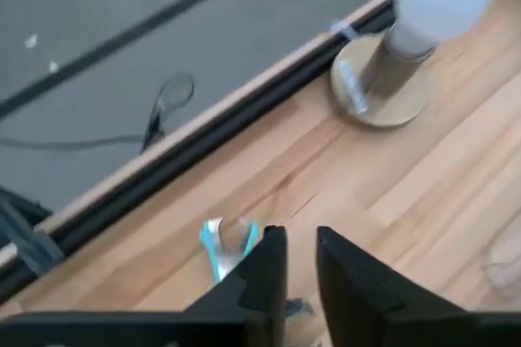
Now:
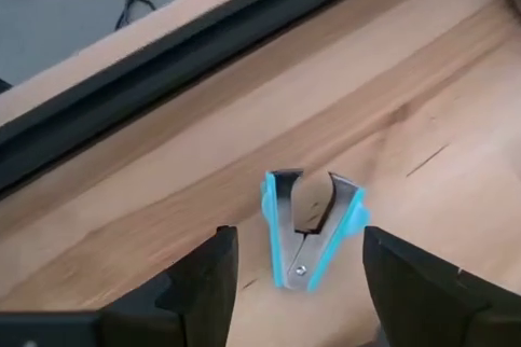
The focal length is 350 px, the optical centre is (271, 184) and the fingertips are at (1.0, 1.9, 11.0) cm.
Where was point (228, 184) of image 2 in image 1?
[188, 235]
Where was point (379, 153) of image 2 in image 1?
[275, 204]
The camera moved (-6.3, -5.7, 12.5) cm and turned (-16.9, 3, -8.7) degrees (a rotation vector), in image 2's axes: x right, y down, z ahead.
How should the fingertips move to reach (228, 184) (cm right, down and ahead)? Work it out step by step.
Match in image 1: (188, 235)
Lens distortion: small
Corrected for the turn = (188, 235) rotated by (16.9, -3, 8.7) degrees = (169, 116)
Shift in y = 116 − 184 = -68 px
Pixels from centre = 116 − 184 = -68 px
Depth = (focal length × move down − pixels from centre × move ahead) ÷ shift = (350 × (-5.7) − (-68) × 12.5) ÷ (-68) = (-1995 − (-850)) ÷ (-68) = -1145 ÷ (-68) = 16.8 cm
Right of the camera = (x − centre x) × depth ÷ focal length = (228 − 271) × 16.8 ÷ 350 = -2.1 cm
Down from the camera = (y − centre y) × depth ÷ focal length = (184 − 184) × 16.8 ÷ 350 = 0.0 cm
Offset = (right, down, depth) − fingertips = (-2.1, 0.0, 16.8) − (1.0, 1.9, 11.0) = (-3.1, -1.9, 5.8) cm
Between the fingers? no
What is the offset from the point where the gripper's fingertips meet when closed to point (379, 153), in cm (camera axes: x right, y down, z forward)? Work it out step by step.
Match in image 1: (275, 204)
Lens distortion: small
Corrected for the turn = (275, 204) rotated by (16.9, -3, 8.7) degrees = (261, 98)
Shift in x = 261 − 379 = -118 px
Pixels from centre = 261 − 271 = -10 px
Depth = (focal length × move right − pixels from centre × move ahead) ÷ shift = (350 × (-6.3) − (-10) × 12.5) ÷ (-118) = (-2205 − (-125)) ÷ (-118) = -2080 ÷ (-118) = 17.6 cm
Right of the camera = (x − centre x) × depth ÷ focal length = (379 − 271) × 17.6 ÷ 350 = 5.4 cm
Down from the camera = (y − centre y) × depth ÷ focal length = (153 − 184) × 17.6 ÷ 350 = -1.6 cm
Offset = (right, down, depth) − fingertips = (5.4, -1.6, 17.6) − (1.0, 1.9, 11.0) = (4.4, -3.5, 6.6) cm
Between the fingers? no
